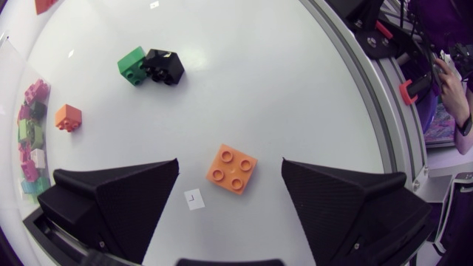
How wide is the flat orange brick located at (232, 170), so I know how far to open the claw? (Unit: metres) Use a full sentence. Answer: The real-world width of the flat orange brick located at (232, 170) is close to 0.031m.
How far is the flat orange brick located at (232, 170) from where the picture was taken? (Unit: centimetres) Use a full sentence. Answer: From where the picture was taken, the flat orange brick located at (232, 170) is about 12.7cm away.
